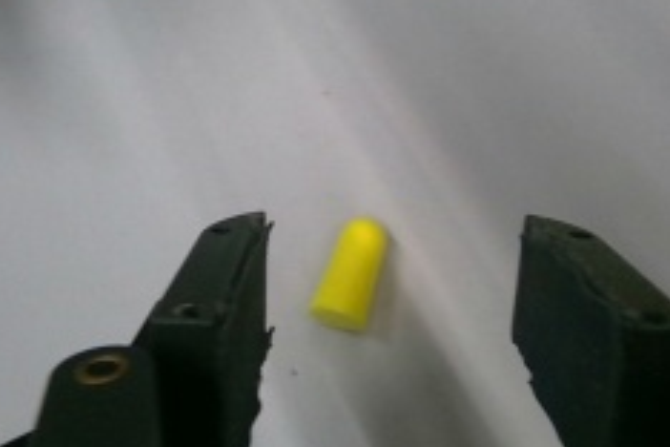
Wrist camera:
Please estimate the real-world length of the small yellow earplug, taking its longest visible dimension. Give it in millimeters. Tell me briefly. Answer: The longest visible dimension of the small yellow earplug is 25 mm.
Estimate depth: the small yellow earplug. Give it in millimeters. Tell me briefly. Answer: Relative to the camera, the small yellow earplug sits at a depth of 134 mm.
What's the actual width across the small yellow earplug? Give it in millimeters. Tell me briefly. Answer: Measured across, the small yellow earplug comes to 12 mm.
